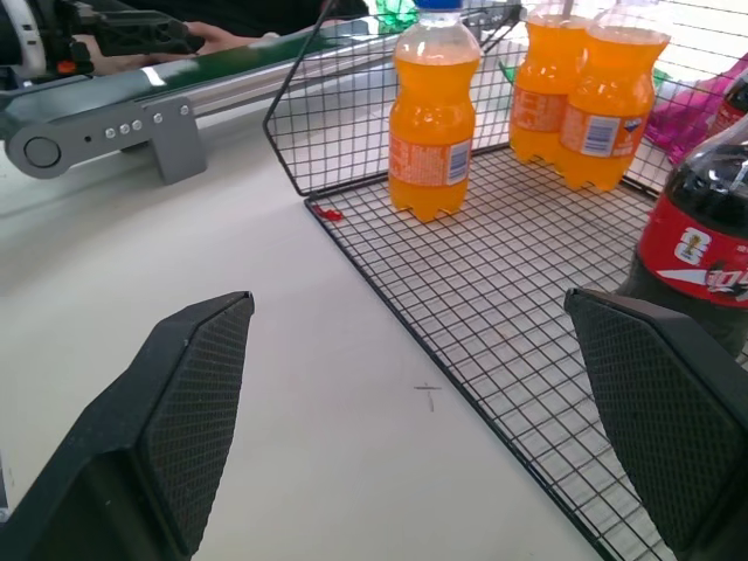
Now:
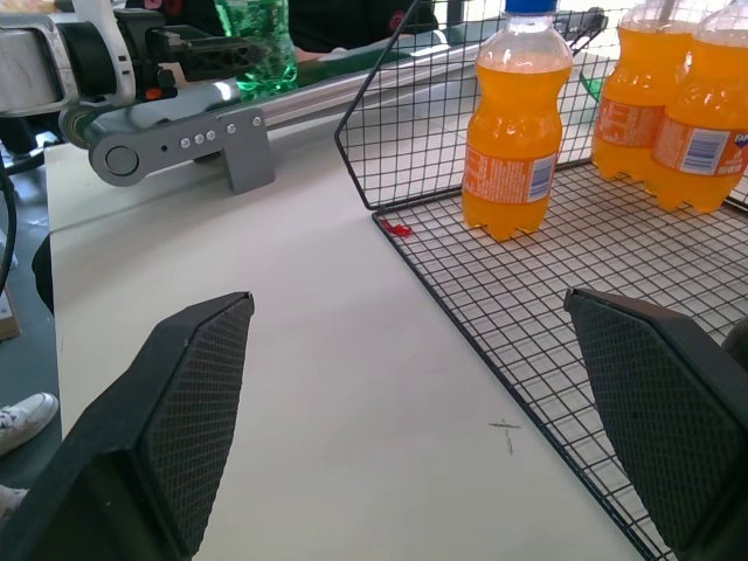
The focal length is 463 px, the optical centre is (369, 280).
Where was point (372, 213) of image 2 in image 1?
[304, 199]
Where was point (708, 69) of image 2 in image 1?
[600, 62]
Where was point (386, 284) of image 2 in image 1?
[318, 267]
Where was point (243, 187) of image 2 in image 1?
[174, 177]
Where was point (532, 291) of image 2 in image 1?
[453, 267]
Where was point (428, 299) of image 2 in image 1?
[359, 280]
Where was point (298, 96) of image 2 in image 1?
[227, 84]
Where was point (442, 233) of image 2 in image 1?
[371, 216]
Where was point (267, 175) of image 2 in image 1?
[198, 165]
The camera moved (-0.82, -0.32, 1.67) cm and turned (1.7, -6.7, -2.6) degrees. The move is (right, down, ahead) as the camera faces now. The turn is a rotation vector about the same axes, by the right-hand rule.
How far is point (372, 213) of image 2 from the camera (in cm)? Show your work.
Match in image 1: (304, 199)
Lens distortion: small
With the camera's turn undone = (304, 199) rotated by (-1.7, 6.7, 2.6) degrees = (362, 212)
Shift in x = 362 - 372 = -10 px
Pixels from centre = 362 - 369 = -7 px
Depth = (focal length * move right - pixels from centre * move ahead) / shift = (463 * (-0.82) - (-7) * 1.67) / (-10) = (-379.66 - (-11.69)) / (-10) = -367.97 / (-10) = 36.8 cm
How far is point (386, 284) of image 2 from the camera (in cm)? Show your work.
Match in image 1: (318, 267)
Lens distortion: small
With the camera's turn undone = (318, 267) rotated by (-1.7, 6.7, 2.6) degrees = (373, 280)
Shift in x = 373 - 386 = -13 px
Pixels from centre = 373 - 369 = 4 px
Depth = (focal length * move right - pixels from centre * move ahead) / shift = (463 * (-0.82) - 4 * 1.67) / (-13) = (-379.66 - 6.68) / (-13) = -386.34 / (-13) = 29.7 cm
